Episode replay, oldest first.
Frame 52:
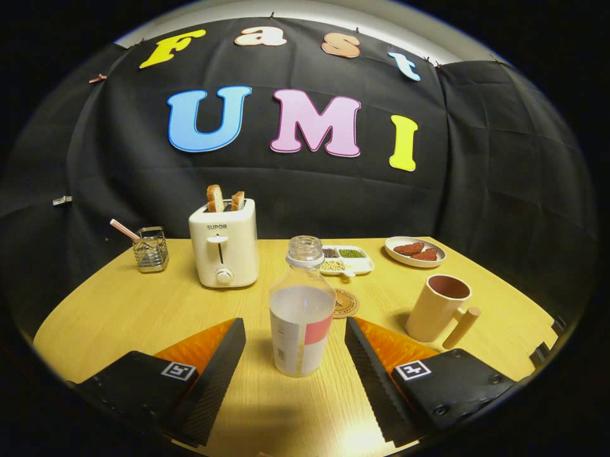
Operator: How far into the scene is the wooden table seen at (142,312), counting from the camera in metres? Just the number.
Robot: 0.254
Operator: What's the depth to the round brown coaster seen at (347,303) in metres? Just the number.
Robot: 0.342
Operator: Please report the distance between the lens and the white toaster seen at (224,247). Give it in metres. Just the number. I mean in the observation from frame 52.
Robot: 0.343
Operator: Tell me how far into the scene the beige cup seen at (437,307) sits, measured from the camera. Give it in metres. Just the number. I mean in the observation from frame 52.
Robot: 0.212
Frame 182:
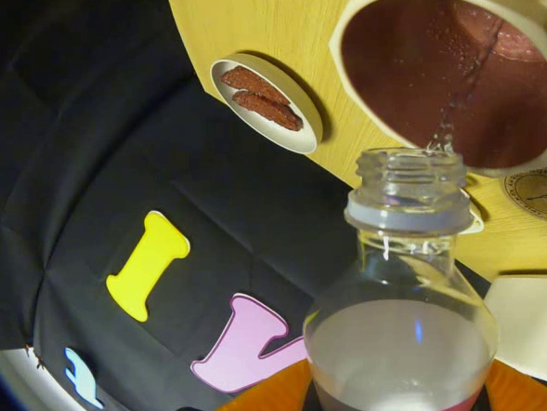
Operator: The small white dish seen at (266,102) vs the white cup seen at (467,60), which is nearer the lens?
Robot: white cup
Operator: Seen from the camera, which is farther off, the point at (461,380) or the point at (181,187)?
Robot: point at (181,187)
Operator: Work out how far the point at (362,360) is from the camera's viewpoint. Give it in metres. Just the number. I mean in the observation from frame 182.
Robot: 0.075
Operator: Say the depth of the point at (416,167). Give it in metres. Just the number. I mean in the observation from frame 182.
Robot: 0.074
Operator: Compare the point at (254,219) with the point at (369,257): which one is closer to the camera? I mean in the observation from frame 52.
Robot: point at (254,219)
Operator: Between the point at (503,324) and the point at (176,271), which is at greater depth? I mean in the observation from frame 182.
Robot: point at (176,271)
